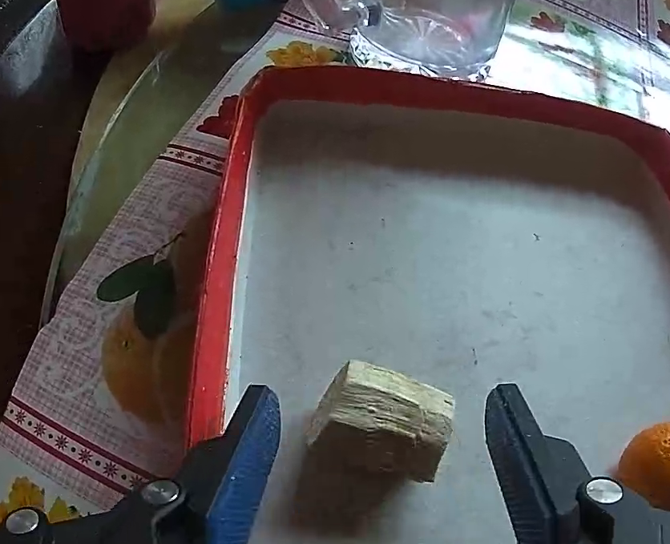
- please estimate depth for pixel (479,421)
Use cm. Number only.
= 14.8
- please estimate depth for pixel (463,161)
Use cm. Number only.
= 20.5
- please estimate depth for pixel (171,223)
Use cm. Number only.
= 18.1
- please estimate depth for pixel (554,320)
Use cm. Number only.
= 17.0
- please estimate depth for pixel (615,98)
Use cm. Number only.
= 26.1
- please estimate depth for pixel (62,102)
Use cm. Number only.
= 26.3
